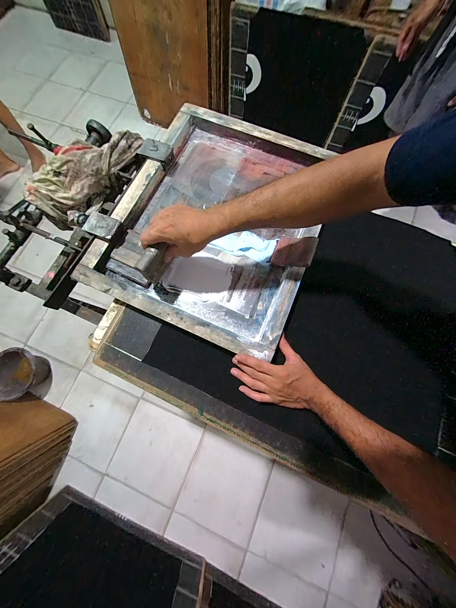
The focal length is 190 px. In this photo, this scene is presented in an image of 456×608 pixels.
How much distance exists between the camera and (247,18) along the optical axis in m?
0.993

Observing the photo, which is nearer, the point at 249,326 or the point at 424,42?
the point at 249,326

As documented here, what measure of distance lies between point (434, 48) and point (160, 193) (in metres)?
1.105

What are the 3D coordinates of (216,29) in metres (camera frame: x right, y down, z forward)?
(-0.060, -1.493, 1.055)

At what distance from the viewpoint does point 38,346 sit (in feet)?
3.945

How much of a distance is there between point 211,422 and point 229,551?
1.105 m

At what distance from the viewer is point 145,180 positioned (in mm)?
484

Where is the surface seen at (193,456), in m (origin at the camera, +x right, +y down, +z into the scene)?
(-0.183, 0.821, 1.042)

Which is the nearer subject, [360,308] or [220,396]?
[220,396]

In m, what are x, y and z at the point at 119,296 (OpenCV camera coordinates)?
(-0.235, -0.017, 0.419)

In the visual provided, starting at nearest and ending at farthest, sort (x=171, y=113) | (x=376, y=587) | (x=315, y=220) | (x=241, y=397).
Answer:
(x=315, y=220) → (x=241, y=397) → (x=376, y=587) → (x=171, y=113)

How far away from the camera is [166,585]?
80.0 cm

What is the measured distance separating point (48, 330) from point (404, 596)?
2268 mm

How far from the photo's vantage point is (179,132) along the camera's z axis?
0.518 metres

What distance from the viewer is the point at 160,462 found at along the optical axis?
104.1cm

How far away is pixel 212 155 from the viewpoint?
0.546m

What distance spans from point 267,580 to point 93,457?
103.5cm

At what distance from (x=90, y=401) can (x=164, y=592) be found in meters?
0.863

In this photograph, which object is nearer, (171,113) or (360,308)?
(360,308)

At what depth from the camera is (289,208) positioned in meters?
0.290

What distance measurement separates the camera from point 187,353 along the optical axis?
0.428 metres

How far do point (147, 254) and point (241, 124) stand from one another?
467 mm

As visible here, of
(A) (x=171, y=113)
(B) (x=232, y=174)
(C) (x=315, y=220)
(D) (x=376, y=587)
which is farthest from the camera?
(A) (x=171, y=113)
